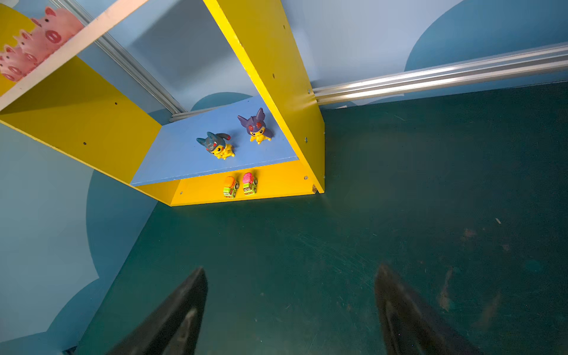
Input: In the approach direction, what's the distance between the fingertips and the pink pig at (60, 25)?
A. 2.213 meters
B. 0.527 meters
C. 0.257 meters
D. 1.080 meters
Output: C. 0.257 meters
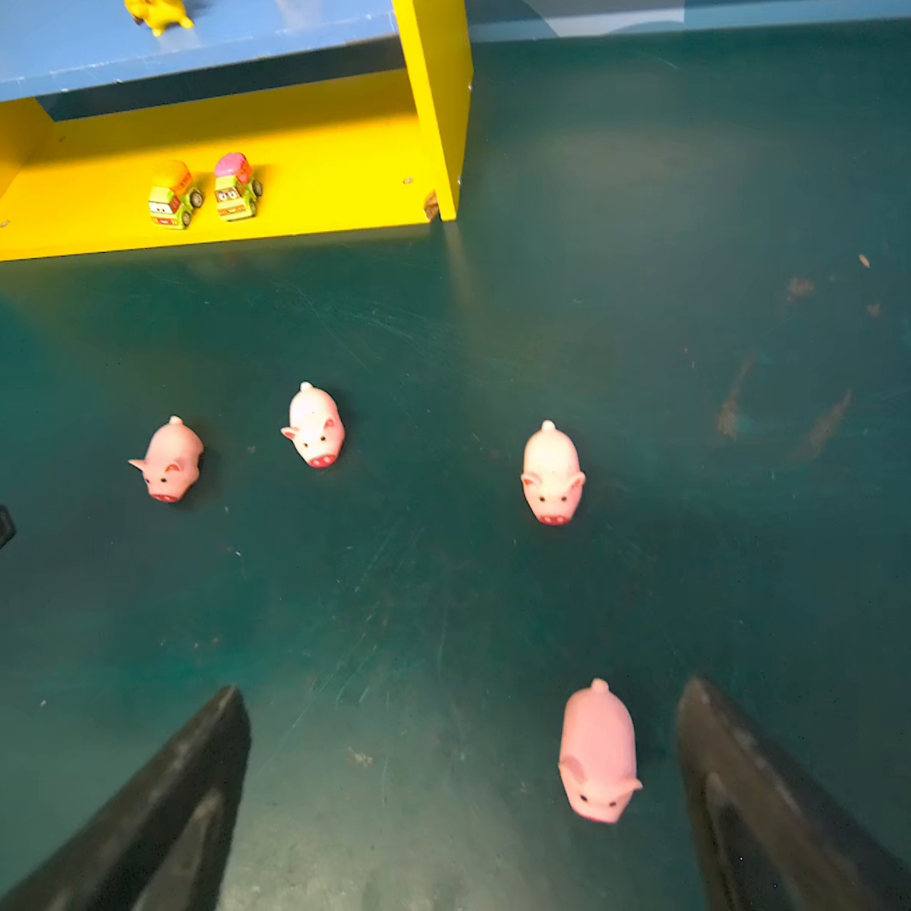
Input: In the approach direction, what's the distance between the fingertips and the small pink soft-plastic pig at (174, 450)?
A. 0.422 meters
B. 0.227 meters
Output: B. 0.227 meters
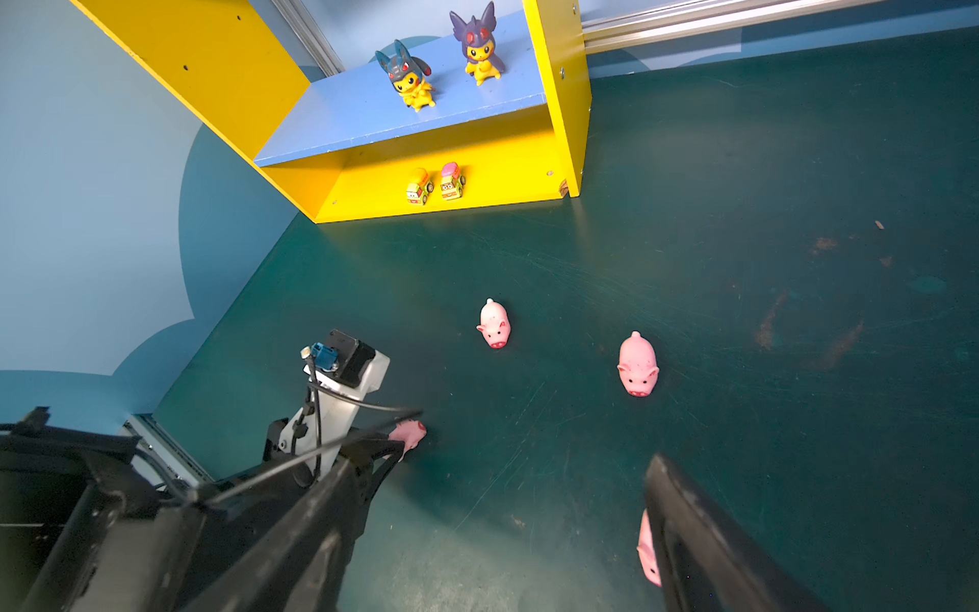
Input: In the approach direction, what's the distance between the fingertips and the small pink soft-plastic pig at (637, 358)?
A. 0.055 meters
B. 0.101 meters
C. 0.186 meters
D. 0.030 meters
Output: C. 0.186 meters
